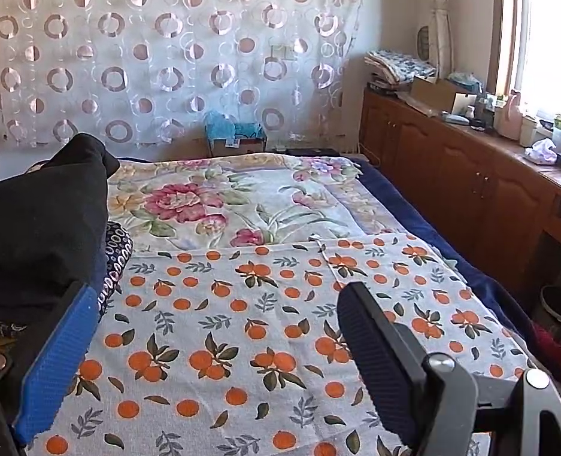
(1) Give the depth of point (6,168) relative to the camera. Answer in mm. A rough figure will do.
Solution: From where the picture was taken, point (6,168) is about 1737 mm away.
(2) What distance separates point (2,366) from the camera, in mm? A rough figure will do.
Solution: From the viewpoint of this photo, point (2,366) is 62 mm away.
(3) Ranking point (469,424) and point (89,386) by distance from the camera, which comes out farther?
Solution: Between point (469,424) and point (89,386), the greater distance from the camera belongs to point (89,386).
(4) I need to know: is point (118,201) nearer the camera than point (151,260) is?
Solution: no
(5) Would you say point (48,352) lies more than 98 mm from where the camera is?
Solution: no
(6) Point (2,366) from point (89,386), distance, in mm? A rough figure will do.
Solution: A string stretched from point (2,366) to point (89,386) would measure 275 mm.
